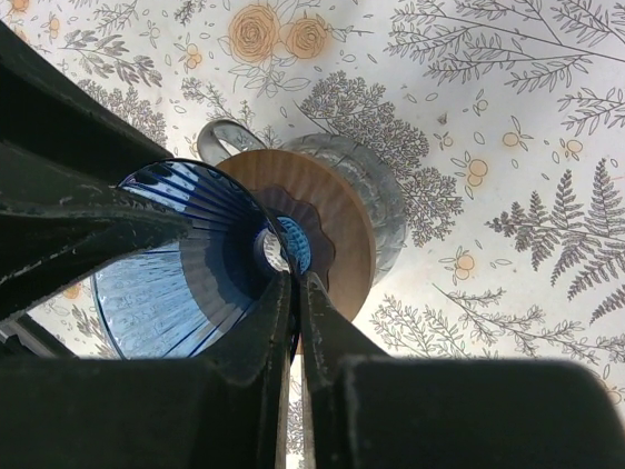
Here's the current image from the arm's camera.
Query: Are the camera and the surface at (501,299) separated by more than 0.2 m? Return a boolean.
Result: true
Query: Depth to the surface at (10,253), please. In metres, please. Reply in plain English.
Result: The z-distance from the camera to the surface at (10,253) is 0.116 m.
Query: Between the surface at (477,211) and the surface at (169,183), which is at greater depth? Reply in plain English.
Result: Between the surface at (477,211) and the surface at (169,183), the object deeper in the scene is the surface at (477,211).
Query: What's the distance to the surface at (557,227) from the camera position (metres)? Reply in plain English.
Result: In this image, the depth of the surface at (557,227) is roughly 0.261 m.
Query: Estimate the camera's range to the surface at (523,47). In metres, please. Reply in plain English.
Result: The surface at (523,47) is at a depth of 0.252 m.
